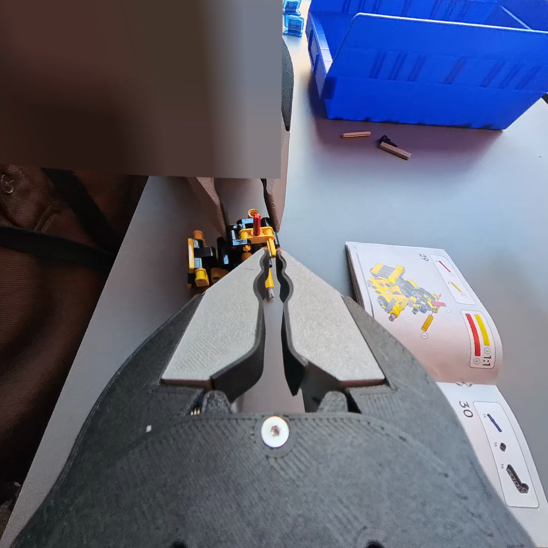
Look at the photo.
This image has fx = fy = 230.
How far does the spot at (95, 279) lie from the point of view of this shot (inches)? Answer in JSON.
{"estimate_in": 7.6}
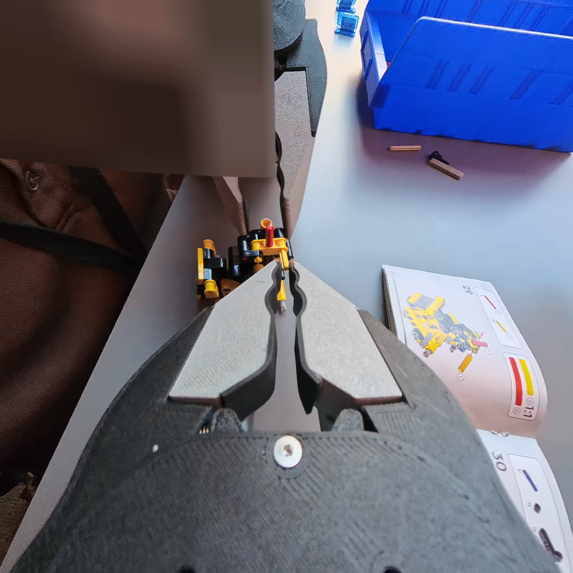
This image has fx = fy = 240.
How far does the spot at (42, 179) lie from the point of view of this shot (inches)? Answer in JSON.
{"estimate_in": 5.9}
